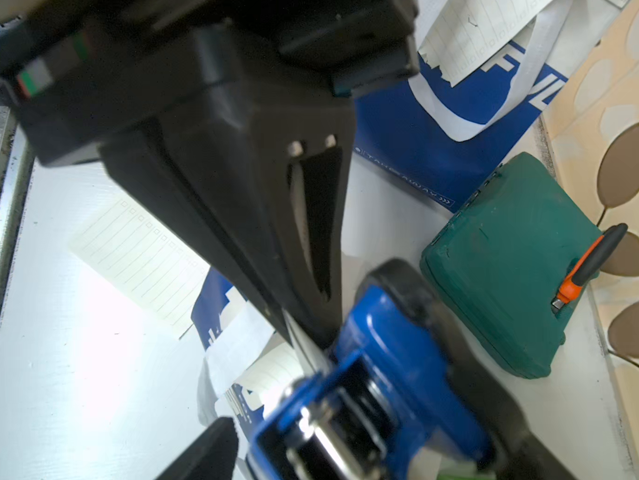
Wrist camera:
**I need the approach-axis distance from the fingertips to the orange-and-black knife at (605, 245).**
Counting only the direction the gripper points, the orange-and-black knife at (605, 245) is ahead of the jaw tips by 28.7 cm.

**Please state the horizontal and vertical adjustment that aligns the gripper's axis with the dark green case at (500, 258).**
The in-plane displacement from the gripper axis to the dark green case at (500, 258) amounts to 17.4 cm to the right and 8.6 cm down.

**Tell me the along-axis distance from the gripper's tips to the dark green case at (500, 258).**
Along the tool axis, the dark green case at (500, 258) sits beyond the tool tip by 28.5 cm.

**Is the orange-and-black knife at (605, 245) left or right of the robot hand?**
To line up with the orange-and-black knife at (605, 245), the gripper must shift right.

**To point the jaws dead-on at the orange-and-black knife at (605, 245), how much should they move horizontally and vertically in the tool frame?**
The in-plane displacement from the gripper axis to the orange-and-black knife at (605, 245) amounts to 29.9 cm to the right and 7.0 cm down.

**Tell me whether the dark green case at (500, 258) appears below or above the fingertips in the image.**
The dark green case at (500, 258) appears above the fingertips in the image.

